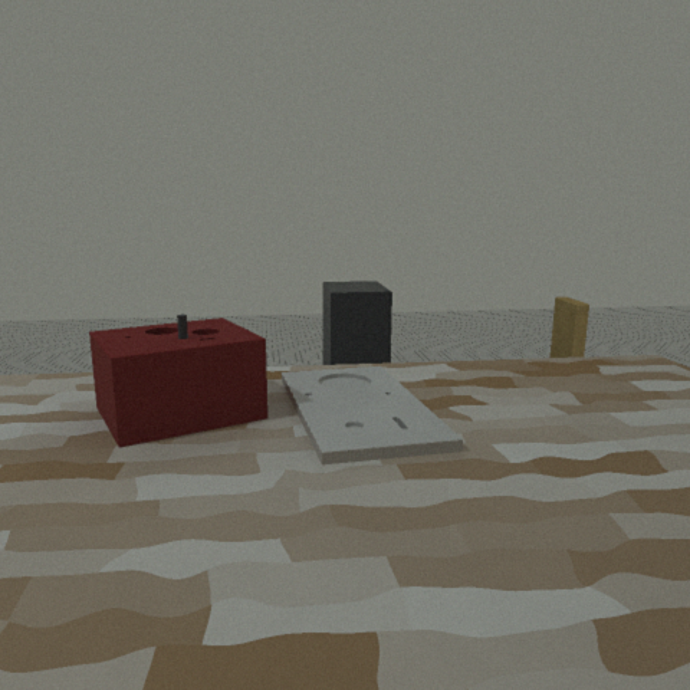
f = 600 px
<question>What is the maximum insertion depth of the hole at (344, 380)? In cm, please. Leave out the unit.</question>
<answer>0.4</answer>
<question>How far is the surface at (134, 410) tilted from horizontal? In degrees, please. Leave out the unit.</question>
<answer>90</answer>
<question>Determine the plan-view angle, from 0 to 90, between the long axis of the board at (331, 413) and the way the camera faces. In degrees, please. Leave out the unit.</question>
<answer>14</answer>
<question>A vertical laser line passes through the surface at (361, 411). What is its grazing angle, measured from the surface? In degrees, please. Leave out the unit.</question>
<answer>90</answer>
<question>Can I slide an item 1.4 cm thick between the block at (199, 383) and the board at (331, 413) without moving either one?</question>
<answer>Yes.</answer>
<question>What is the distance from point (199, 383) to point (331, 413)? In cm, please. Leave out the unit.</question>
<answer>11.2</answer>
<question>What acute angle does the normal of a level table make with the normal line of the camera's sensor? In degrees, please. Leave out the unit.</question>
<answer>76</answer>
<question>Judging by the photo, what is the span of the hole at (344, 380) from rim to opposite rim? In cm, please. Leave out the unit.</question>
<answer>5.2</answer>
